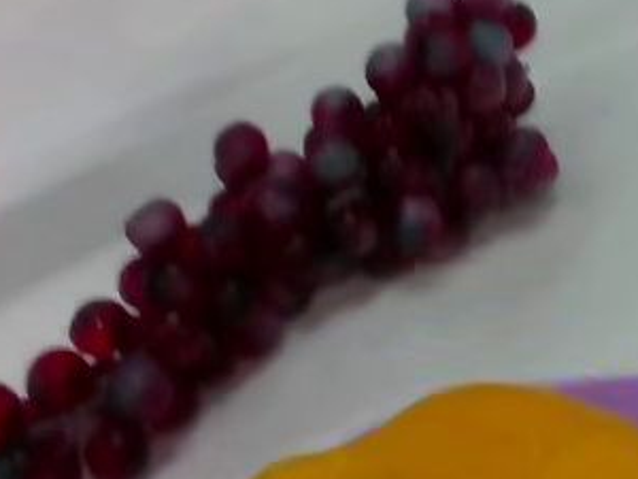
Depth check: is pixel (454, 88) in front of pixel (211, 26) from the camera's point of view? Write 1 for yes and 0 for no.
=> 1
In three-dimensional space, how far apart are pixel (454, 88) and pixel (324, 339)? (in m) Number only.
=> 0.092
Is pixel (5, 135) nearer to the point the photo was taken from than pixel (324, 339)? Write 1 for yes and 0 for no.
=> 0
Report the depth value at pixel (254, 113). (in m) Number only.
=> 0.535
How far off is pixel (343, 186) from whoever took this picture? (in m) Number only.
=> 0.417
